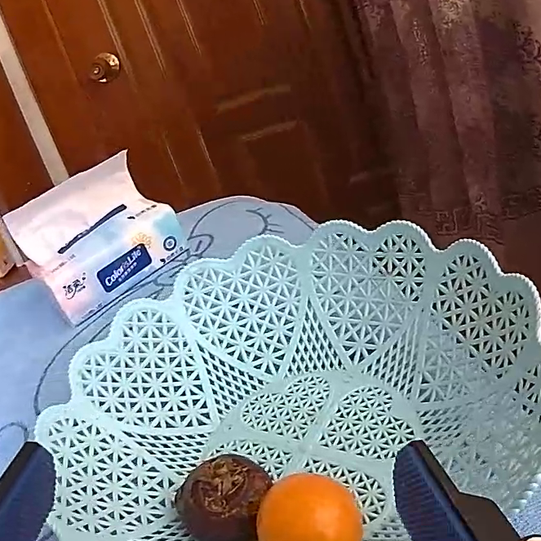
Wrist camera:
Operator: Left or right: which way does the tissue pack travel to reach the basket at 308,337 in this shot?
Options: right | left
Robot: right
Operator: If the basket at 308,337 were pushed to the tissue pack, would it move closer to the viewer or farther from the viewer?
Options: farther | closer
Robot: farther
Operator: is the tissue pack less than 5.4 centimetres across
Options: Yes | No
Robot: No
